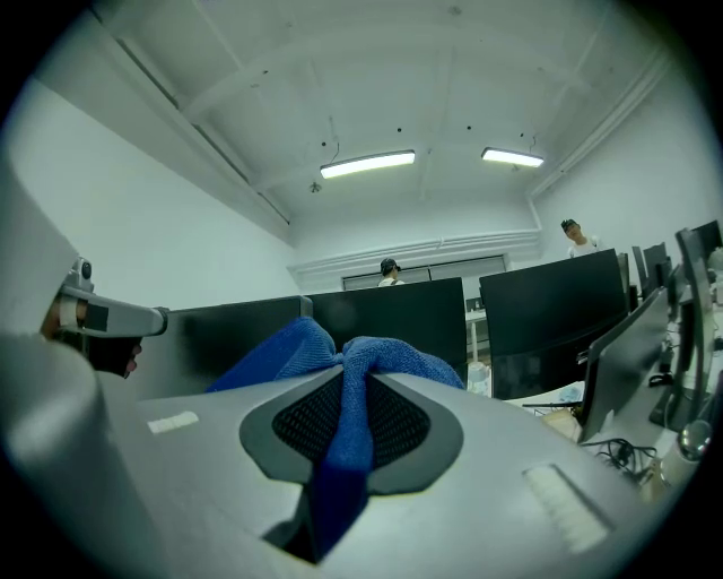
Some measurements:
Prompt: Tell me the distance from the camera to the spot at pixel (x=375, y=317). Reply in plain English.
Response: The distance from the camera to the spot at pixel (x=375, y=317) is 0.38 m.

Prompt: If I drew a straight line from the spot at pixel (x=288, y=225) to the spot at pixel (x=359, y=260), how long would it be? Reply in plain English.
Response: Taking depth into account, the spot at pixel (x=288, y=225) and the spot at pixel (x=359, y=260) are 1.86 m apart.

Prompt: Find the distance between the spot at pixel (x=233, y=233) and the spot at pixel (x=336, y=182). Reply in plain English.
Response: The direct distance between the spot at pixel (x=233, y=233) and the spot at pixel (x=336, y=182) works out to 1.89 m.

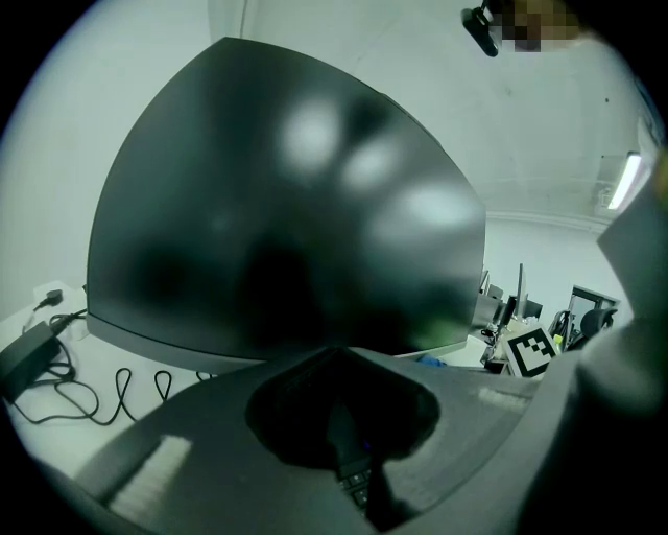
Prompt: Tell me the distance from the camera to the spot at pixel (x=405, y=198). Reply in plain English.
Response: The distance from the camera to the spot at pixel (x=405, y=198) is 0.15 m.

Prompt: If I drew a straight line from the spot at pixel (x=449, y=241) to the spot at pixel (x=368, y=180), how long would it be? Reply in plain English.
Response: Taking depth into account, the spot at pixel (x=449, y=241) and the spot at pixel (x=368, y=180) are 0.16 m apart.

Prompt: Find the distance between the spot at pixel (x=419, y=241) and the spot at pixel (x=469, y=321). Reply in plain English.
Response: The direct distance between the spot at pixel (x=419, y=241) and the spot at pixel (x=469, y=321) works out to 0.26 m.

